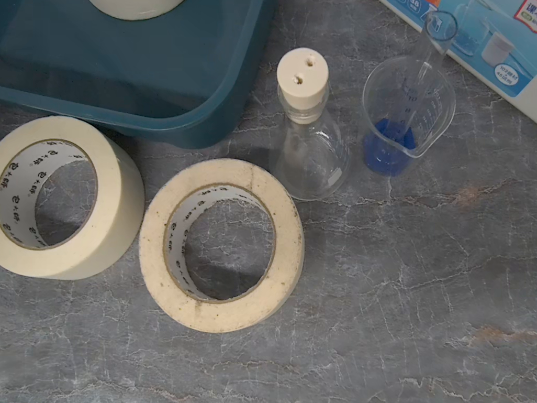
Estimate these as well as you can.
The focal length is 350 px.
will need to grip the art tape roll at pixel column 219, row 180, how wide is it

11.8 centimeters

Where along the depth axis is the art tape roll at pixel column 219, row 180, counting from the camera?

25.9 centimeters

